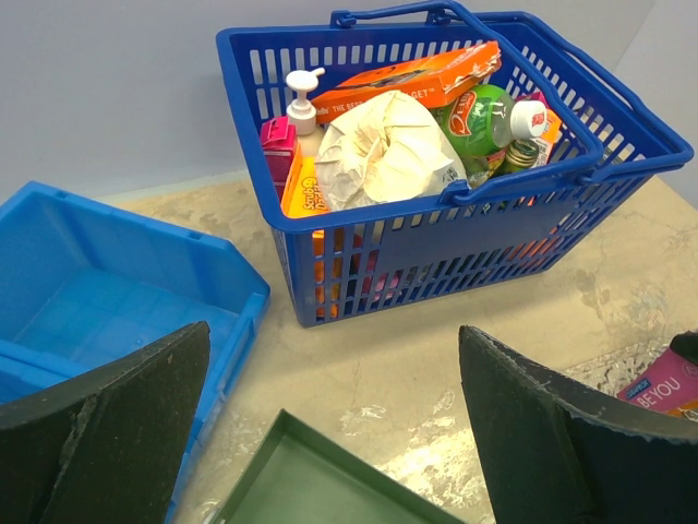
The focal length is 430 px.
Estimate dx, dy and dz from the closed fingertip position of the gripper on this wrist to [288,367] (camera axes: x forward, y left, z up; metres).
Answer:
(0.283, 0.060, -0.079)

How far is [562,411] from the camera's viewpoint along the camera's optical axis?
0.08 m

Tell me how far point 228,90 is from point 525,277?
1.324ft

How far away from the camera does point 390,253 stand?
1.213 ft

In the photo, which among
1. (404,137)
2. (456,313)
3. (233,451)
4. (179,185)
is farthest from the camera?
(179,185)

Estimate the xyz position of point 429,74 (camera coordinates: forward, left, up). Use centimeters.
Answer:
(35.1, -6.1, 15.8)

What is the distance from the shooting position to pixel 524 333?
0.49 meters

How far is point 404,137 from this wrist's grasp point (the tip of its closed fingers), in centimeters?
21.7

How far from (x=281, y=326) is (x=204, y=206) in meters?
0.20

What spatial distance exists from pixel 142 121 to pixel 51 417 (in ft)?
1.69

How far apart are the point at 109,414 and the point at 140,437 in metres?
0.02

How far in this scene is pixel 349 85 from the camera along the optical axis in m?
0.47

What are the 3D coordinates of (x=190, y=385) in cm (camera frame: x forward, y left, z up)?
(13.0, 5.1, -3.7)

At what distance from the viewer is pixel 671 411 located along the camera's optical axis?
345mm

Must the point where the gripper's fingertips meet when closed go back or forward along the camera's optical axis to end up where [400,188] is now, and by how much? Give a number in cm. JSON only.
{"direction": "forward", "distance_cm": 16.6}

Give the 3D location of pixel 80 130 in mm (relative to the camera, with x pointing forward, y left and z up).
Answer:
(481, 316, 154)

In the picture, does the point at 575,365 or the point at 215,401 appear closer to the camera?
the point at 215,401

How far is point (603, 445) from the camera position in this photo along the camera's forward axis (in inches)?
2.54

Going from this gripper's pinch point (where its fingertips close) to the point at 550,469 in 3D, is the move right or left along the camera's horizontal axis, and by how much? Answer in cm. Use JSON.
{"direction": "right", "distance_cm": 4.6}

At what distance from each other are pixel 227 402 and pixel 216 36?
1.181 ft

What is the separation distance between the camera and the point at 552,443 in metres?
0.08

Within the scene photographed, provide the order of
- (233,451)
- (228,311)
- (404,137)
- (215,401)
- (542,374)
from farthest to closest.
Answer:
(228,311), (233,451), (215,401), (404,137), (542,374)

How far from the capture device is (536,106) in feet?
1.13

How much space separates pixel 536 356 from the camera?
0.47m

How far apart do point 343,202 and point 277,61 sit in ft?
0.77

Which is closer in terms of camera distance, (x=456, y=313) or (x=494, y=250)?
(x=494, y=250)

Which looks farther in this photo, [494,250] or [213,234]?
[213,234]
